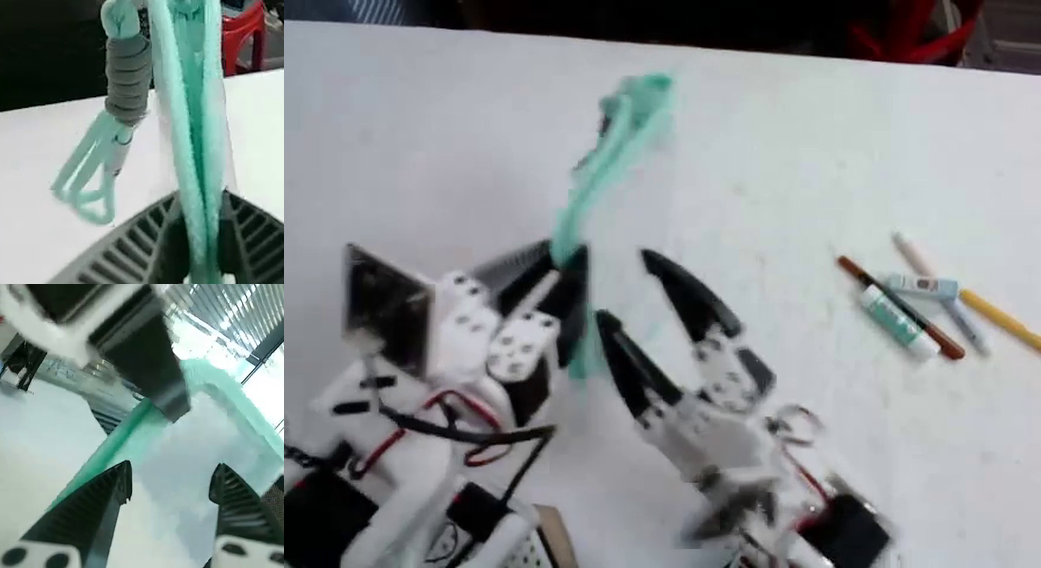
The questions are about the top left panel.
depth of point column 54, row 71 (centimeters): 89.3
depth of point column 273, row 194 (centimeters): 48.1
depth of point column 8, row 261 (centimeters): 42.8
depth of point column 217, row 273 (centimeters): 12.2
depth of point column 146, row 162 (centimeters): 50.9
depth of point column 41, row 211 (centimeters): 46.6
